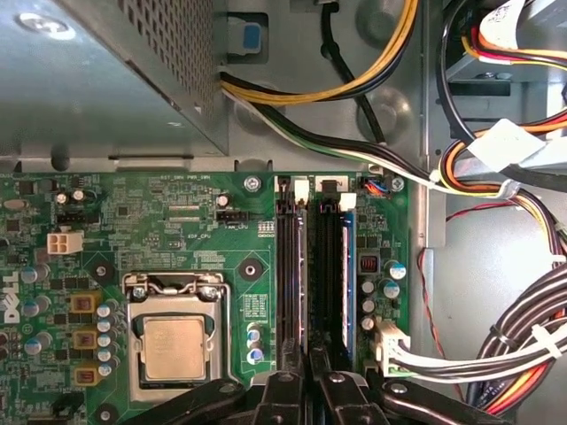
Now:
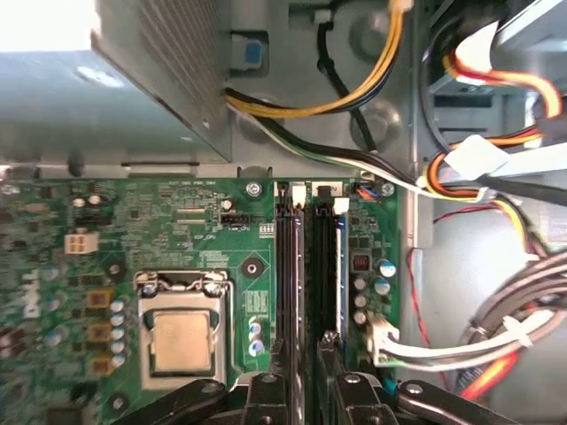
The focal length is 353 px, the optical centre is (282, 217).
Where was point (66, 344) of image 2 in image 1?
[49, 352]
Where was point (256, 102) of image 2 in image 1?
[254, 88]
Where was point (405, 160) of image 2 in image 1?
[416, 153]
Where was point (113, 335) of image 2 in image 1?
[100, 342]
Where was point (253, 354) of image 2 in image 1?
[252, 362]
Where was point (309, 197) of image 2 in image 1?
[312, 192]
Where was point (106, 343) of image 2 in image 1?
[93, 350]
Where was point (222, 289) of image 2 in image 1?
[218, 293]
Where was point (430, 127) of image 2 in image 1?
[451, 112]
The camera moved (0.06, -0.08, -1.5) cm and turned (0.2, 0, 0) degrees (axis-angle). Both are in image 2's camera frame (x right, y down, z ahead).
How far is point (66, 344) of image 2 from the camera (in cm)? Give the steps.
In image 1: (49, 352)
Lens distortion: small
Without the rotation = (49, 352) rotated by (-0.2, 0, 0) degrees = (49, 353)
Parallax in x = 49 - 66 = -17 px
Pixels from centre = 49 - 282 = -233 px
Depth = (focal length * move right - pixels from centre * move ahead) / parallax = (353 * 0.06 - (-233) * (-1.5)) / (-17) = (21.18 - 349.5) / (-17) = -328.32 / (-17) = 19.3 cm
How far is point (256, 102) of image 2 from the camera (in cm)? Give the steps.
In image 1: (254, 88)
Lens distortion: small
Without the rotation = (254, 88) rotated by (-0.2, 0, 0) degrees = (254, 89)
Parallax in y = 89 - 102 = -13 px
Pixels from centre = 89 - 217 = -128 px
Depth = (focal length * move down - pixels from centre * move ahead) / parallax = (353 * (-0.08) - (-128) * (-1.5)) / (-13) = (-28.24 - 192) / (-13) = -220.24 / (-13) = 16.9 cm
